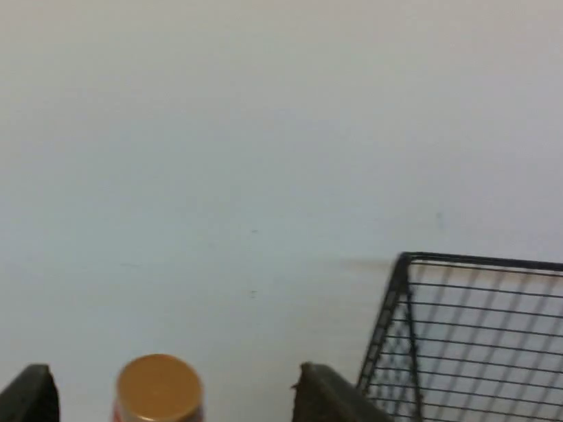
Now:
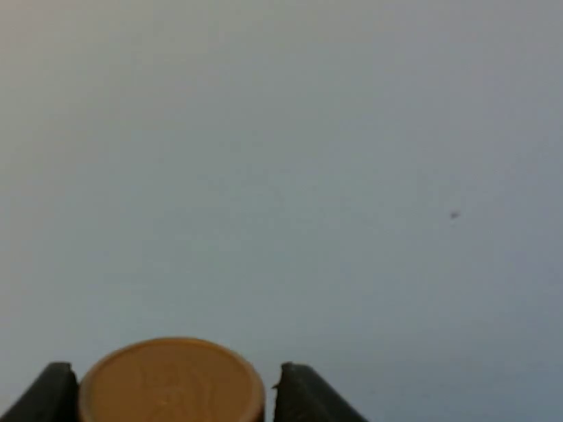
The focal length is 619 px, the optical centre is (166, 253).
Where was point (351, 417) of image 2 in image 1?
on the gripper
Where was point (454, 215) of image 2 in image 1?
out of view
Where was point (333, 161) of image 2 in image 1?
out of view
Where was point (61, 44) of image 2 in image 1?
out of view
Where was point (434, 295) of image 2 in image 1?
out of view
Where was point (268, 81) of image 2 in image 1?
out of view
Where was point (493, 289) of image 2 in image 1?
out of view
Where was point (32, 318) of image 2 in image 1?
out of view
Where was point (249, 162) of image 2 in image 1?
out of view
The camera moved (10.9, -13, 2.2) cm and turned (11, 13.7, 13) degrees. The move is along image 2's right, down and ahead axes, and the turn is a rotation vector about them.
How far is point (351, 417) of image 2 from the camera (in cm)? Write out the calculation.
Same point in image 1: it moves with the camera, so can't triangulate
Depth by eye ≈ 9.4 cm
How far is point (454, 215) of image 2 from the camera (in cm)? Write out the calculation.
Same point in image 1: out of view, so can't triangulate
Depth by eye ≈ 33.1 cm
